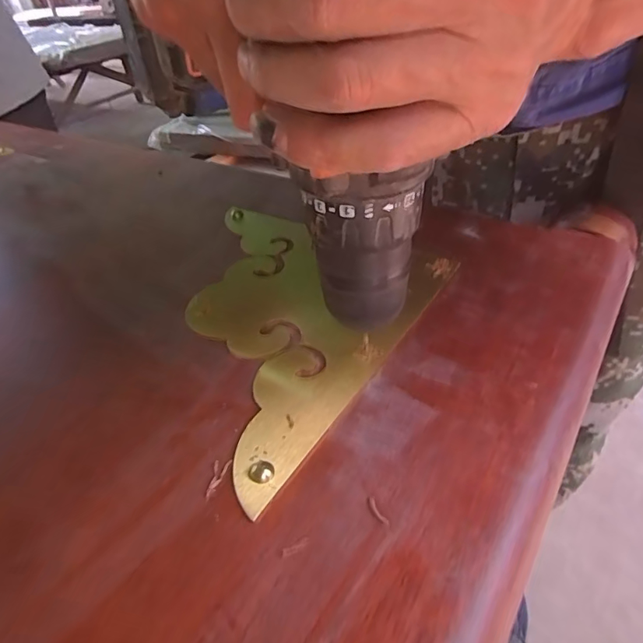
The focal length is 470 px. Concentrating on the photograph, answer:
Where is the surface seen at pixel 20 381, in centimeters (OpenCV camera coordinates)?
(-16.3, 3.3, 25.4)

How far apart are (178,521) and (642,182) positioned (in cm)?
35.1

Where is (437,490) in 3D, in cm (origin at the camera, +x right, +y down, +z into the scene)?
(4.5, 6.6, 18.2)

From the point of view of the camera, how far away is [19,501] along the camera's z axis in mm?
193

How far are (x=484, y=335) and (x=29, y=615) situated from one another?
8.82 inches

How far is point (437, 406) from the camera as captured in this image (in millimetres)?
212

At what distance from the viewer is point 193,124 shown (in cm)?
200.9

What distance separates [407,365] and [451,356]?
0.075ft

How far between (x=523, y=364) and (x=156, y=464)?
6.87 inches

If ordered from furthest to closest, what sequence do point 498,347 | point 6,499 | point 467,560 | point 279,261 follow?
point 279,261 → point 498,347 → point 6,499 → point 467,560

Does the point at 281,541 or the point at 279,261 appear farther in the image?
the point at 279,261

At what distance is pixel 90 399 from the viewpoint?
23.6 cm

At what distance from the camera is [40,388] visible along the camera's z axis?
0.248m

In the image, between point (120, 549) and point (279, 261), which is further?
point (279, 261)

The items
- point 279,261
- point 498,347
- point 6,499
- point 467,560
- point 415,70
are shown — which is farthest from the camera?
point 279,261

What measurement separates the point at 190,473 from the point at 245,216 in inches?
9.16

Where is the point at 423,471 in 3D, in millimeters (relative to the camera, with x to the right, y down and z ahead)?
(41, 60, 188)

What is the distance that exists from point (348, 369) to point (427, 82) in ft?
0.461

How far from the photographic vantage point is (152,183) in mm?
456

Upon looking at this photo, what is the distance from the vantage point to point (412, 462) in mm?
192

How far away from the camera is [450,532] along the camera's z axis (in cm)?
16.8

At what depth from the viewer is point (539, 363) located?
0.739 feet

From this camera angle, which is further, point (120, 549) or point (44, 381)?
point (44, 381)
